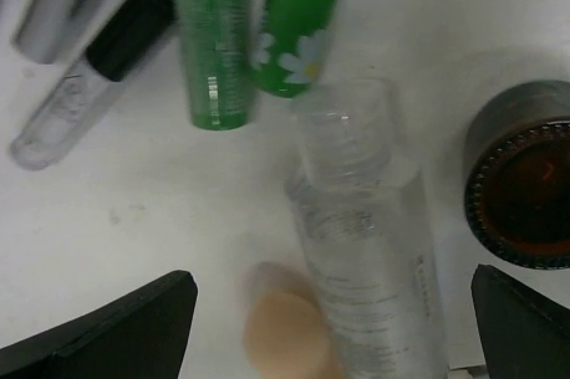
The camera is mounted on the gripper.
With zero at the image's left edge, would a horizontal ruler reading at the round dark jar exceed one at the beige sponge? Yes
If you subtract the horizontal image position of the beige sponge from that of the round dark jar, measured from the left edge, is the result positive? Yes
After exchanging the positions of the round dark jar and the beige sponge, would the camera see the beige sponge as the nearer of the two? Yes
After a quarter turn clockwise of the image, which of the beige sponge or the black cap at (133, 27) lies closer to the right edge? The black cap
